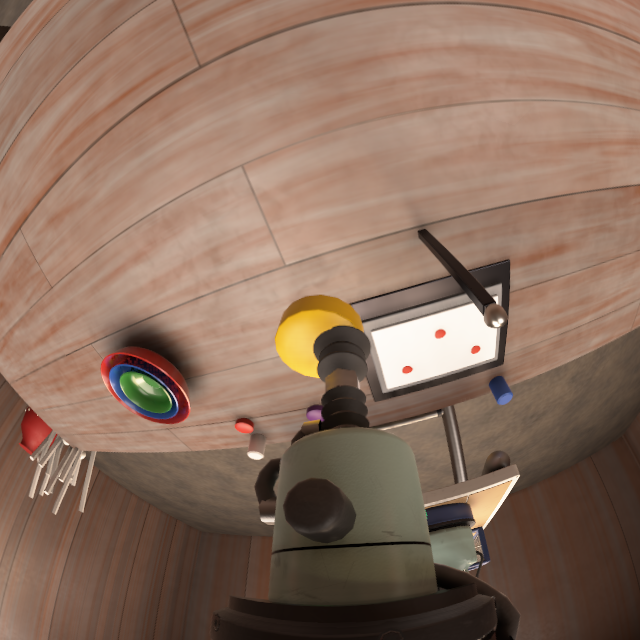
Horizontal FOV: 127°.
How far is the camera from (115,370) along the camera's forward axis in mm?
423

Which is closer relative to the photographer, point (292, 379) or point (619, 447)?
point (292, 379)

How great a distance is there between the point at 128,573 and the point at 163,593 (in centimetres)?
82.8

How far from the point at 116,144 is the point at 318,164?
271 mm

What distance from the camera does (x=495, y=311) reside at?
17.6 centimetres

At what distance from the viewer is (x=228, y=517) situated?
10.983ft

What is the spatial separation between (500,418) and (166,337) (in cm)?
235.2

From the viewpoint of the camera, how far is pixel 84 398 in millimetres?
565

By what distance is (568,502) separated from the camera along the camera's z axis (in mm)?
2546

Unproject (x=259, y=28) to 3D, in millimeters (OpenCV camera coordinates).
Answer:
(-67, -320, 195)

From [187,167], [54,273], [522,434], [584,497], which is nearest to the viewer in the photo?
[187,167]

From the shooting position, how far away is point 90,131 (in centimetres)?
24.2

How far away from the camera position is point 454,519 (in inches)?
14.97

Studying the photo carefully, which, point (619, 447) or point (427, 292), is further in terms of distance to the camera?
point (619, 447)

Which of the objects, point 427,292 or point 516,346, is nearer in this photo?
point 427,292

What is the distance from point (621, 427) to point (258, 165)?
5.555m

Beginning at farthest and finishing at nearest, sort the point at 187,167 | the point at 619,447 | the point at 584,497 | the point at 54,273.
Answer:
the point at 619,447
the point at 584,497
the point at 54,273
the point at 187,167

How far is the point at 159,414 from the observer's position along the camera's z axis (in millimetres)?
482

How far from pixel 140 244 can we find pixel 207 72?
0.246 metres

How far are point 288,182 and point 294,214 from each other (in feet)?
0.131

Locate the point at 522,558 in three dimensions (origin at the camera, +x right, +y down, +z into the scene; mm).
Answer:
(2820, 3321, 2293)

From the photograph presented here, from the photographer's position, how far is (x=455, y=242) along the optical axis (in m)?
0.342

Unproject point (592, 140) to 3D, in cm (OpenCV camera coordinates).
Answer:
(40.5, -26.7, 22.7)
